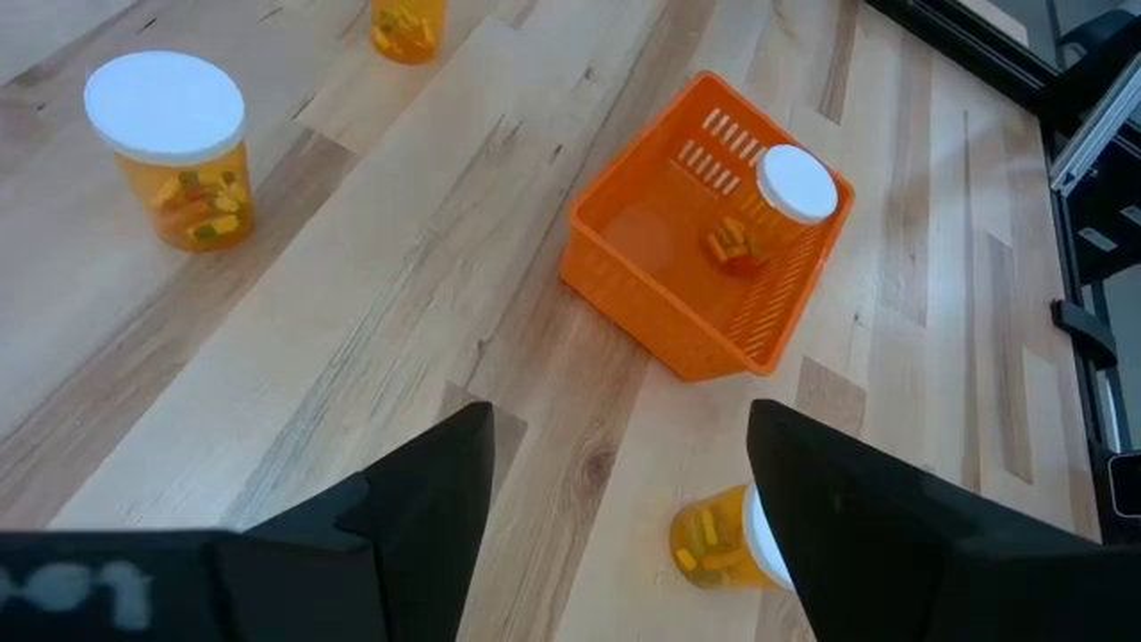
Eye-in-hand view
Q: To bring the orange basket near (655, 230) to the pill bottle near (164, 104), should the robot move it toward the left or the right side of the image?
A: left
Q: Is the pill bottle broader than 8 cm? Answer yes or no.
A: no
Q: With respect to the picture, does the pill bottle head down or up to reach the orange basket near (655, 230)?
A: down
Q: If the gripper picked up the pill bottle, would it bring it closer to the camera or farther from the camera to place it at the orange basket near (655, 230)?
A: farther
